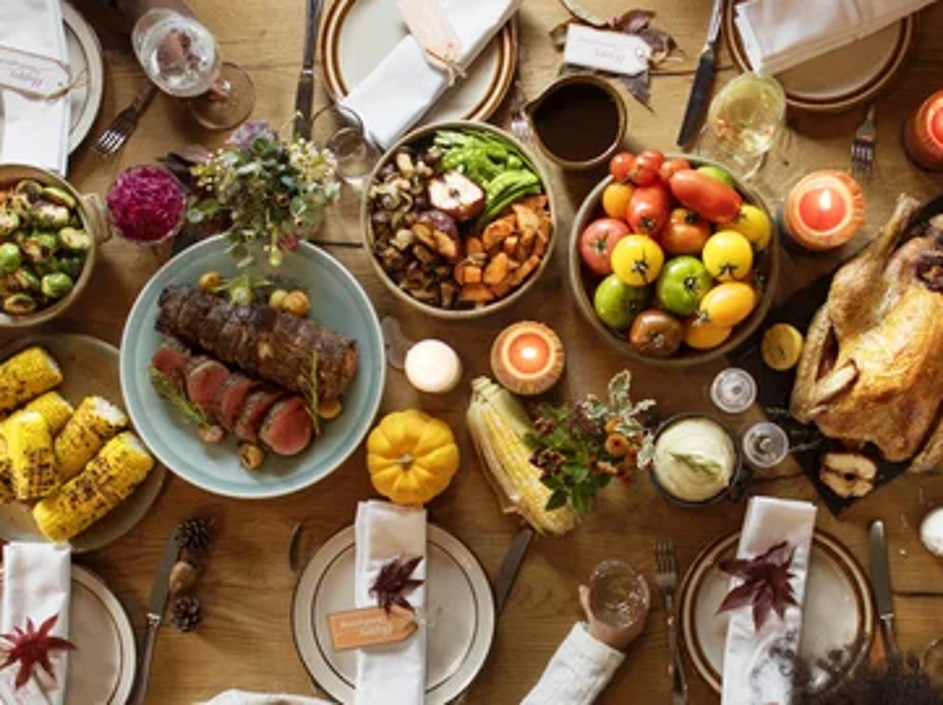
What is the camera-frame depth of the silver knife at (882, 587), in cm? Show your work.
Opposite edges: (875, 520), (888, 654)
True size across the view ≈ 29.5 cm
Size in the image = √((888 − 875)² + (654 − 520)²) = 135 px
Focal length ≈ 1020 px
Distance = focal length × true size / size in the image = 1020 × 29.5 / 135 = 222.9 cm
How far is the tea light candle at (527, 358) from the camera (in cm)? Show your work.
Opposite edges: (489, 359), (565, 359)
True size across the view ≈ 16.4 cm
Size in the image = 565 − 489 = 76 px
Distance = focal length × true size / size in the image = 1020 × 16.4 / 76 = 220.1 cm
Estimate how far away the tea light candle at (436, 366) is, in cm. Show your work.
Opposite edges: (403, 367), (462, 367)
True size across the view ≈ 12.6 cm
Size in the image = 462 − 403 = 59 px
Distance = focal length × true size / size in the image = 1020 × 12.6 / 59 = 217.8 cm
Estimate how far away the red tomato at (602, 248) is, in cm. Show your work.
Opposite edges: (617, 220), (592, 273)
True size across the view ≈ 12.2 cm
Size in the image = √((617 − 592)² + (273 − 220)²) = 59 px
Distance = focal length × true size / size in the image = 1020 × 12.2 / 59 = 210.9 cm
